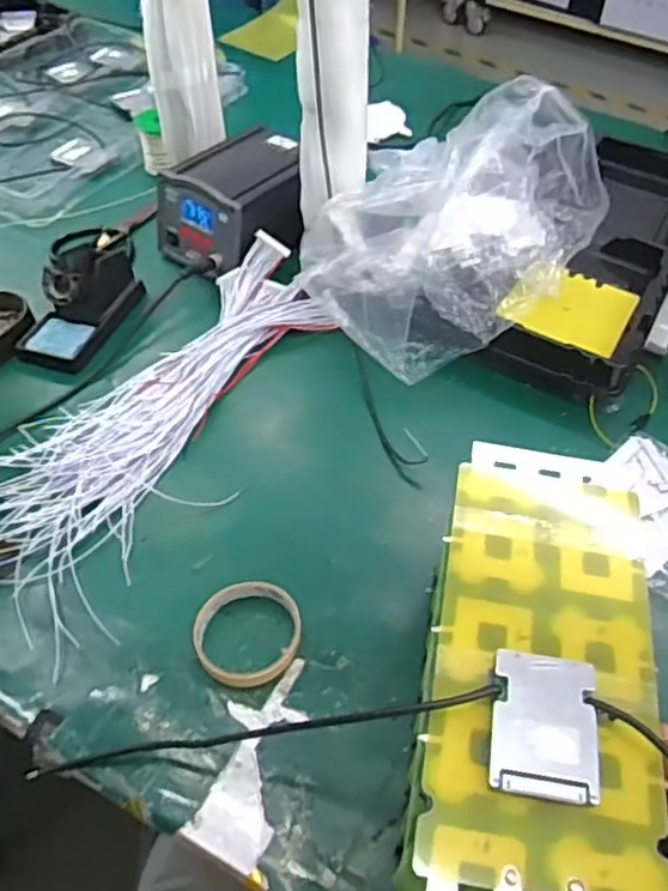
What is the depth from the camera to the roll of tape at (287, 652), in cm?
58.5
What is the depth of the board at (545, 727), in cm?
42.2
